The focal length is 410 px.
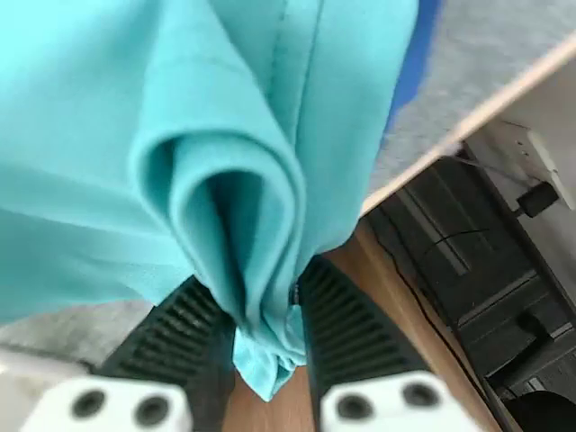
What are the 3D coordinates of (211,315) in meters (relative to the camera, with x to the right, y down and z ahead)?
(-0.017, 0.025, 0.098)

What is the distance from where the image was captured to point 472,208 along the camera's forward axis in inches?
44.09

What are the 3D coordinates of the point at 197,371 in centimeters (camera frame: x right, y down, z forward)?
(-1.7, 3.2, 8.2)

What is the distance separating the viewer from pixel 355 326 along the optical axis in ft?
0.309

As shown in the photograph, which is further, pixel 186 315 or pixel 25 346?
pixel 25 346

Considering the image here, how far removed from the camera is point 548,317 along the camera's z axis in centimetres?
127.7

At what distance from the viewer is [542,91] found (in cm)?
57.0

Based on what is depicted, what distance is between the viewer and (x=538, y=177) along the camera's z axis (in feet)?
2.453

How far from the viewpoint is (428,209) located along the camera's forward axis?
112.3cm

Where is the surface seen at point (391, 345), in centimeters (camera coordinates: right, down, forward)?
(2.3, 2.9, 8.8)

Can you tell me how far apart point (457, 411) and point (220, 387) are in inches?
1.99

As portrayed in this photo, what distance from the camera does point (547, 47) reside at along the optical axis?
0.712 ft

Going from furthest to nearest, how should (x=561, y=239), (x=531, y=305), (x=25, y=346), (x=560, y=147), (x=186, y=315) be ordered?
1. (x=531, y=305)
2. (x=561, y=239)
3. (x=560, y=147)
4. (x=25, y=346)
5. (x=186, y=315)

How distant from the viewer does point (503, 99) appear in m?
0.225

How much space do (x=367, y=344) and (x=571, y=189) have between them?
0.744 meters

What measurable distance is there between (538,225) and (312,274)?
99.1 cm

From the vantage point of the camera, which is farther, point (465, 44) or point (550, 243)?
point (550, 243)

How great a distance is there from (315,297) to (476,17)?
18.3cm

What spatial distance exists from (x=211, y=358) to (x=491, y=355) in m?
1.483

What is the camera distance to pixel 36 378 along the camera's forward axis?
241 mm

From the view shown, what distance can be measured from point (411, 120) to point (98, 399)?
199mm

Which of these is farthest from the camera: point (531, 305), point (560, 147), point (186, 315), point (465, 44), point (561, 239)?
point (531, 305)

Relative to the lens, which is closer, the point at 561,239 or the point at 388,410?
the point at 388,410
